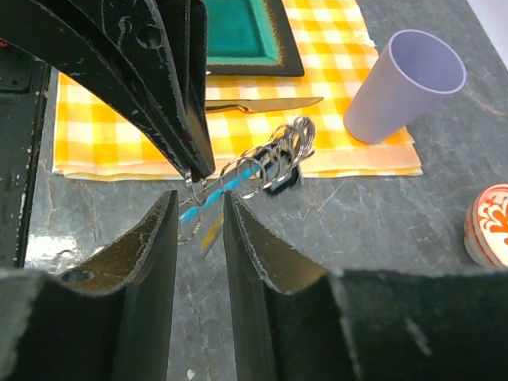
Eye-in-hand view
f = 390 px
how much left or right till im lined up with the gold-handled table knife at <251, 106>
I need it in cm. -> Right 6.0 centimeters.
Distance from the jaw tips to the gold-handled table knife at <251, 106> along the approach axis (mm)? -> 278 millimeters.
